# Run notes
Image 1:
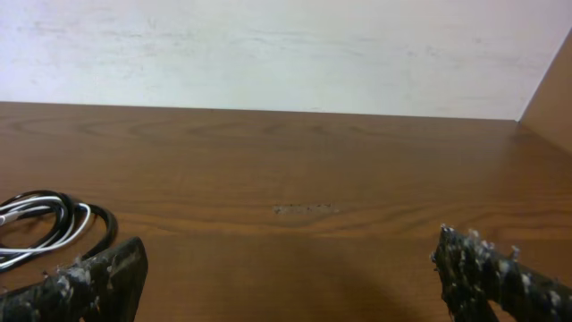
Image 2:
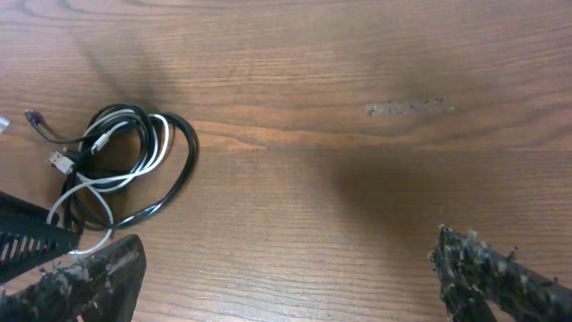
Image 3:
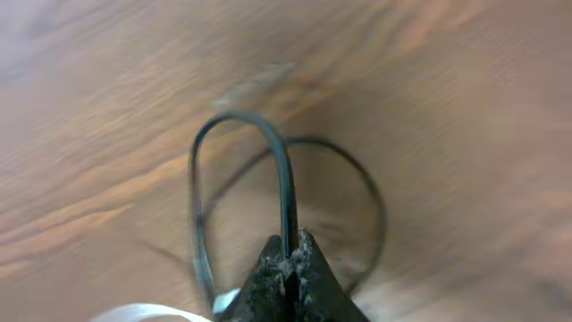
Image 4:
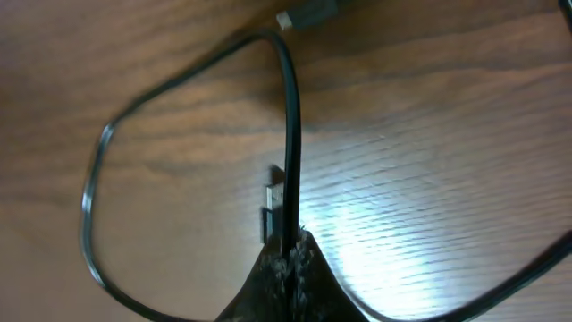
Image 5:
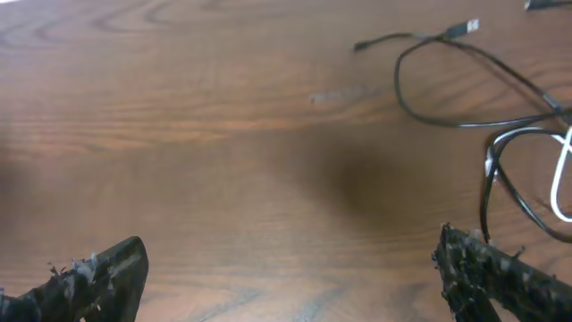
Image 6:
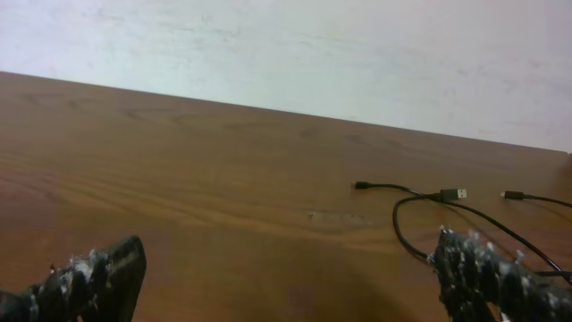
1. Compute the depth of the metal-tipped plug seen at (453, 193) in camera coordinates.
About 40.7 cm
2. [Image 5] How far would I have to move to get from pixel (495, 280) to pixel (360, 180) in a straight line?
About 25.5 cm
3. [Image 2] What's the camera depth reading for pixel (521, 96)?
About 26.2 cm
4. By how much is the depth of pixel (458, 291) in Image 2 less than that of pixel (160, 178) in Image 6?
29.9 cm
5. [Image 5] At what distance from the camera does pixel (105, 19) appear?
About 49.1 cm
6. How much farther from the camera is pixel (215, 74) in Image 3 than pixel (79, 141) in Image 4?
8.9 cm
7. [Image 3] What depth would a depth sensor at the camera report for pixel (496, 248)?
About 18.9 cm
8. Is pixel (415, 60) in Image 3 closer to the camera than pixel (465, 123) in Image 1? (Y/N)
Y
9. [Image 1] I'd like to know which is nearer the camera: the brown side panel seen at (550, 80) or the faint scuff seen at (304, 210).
The faint scuff
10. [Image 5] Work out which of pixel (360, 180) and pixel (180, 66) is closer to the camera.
Pixel (360, 180)
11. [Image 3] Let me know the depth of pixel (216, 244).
About 22.5 cm
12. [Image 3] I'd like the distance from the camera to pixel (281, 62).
About 25.4 cm
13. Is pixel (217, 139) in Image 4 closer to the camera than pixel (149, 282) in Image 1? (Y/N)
Y
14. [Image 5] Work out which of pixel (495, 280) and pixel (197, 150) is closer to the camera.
Pixel (495, 280)
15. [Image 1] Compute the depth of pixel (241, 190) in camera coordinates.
About 38.4 cm
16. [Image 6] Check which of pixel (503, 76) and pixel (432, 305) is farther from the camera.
Pixel (503, 76)
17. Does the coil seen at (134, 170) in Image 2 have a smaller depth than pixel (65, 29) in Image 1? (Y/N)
Y
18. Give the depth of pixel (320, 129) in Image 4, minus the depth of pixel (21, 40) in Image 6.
-44.5 cm
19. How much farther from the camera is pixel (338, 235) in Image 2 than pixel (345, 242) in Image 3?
4.0 cm
